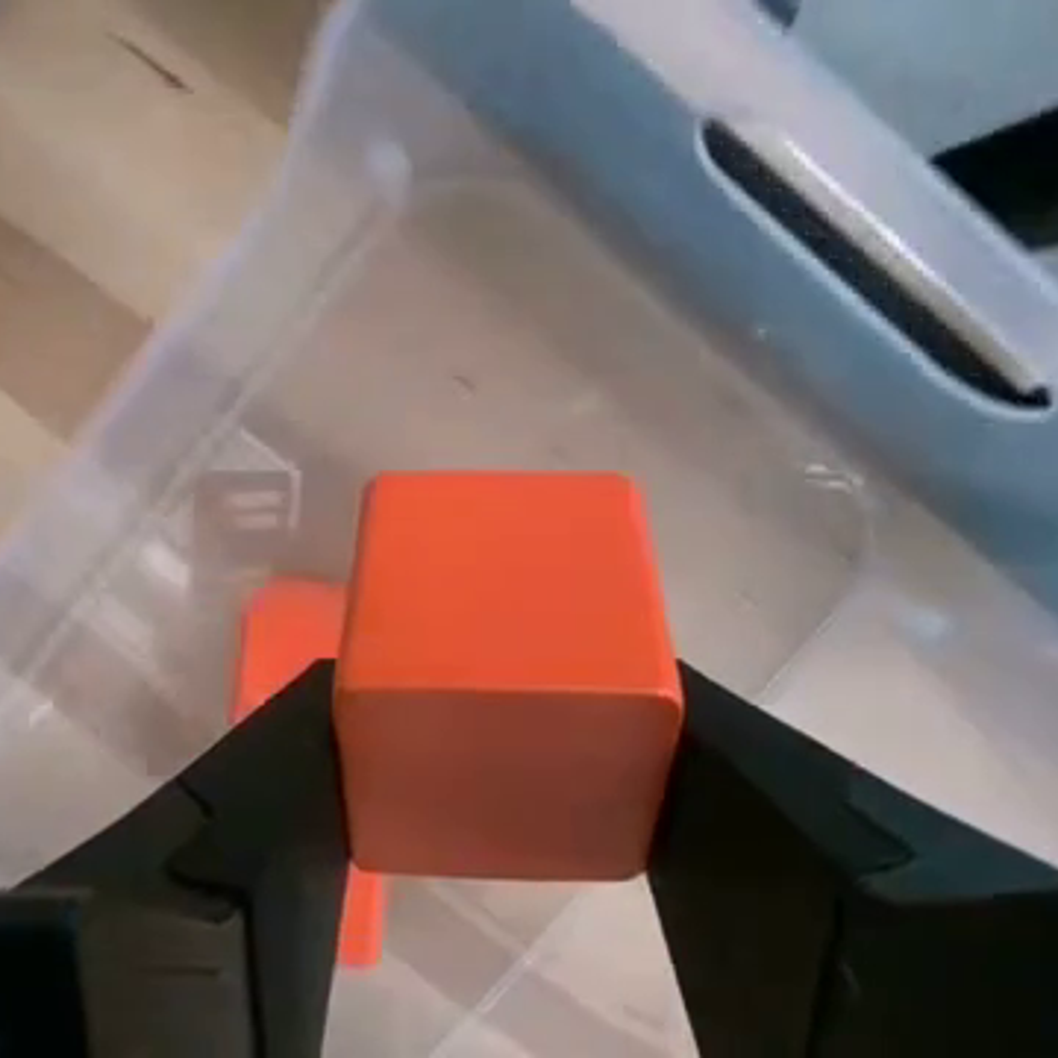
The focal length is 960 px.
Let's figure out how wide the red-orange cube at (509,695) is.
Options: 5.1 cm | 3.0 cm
3.0 cm
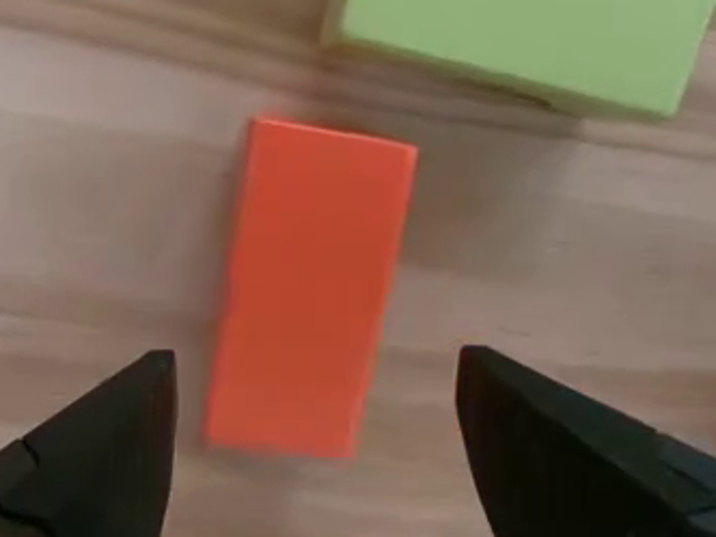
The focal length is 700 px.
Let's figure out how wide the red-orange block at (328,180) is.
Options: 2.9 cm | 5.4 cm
2.9 cm
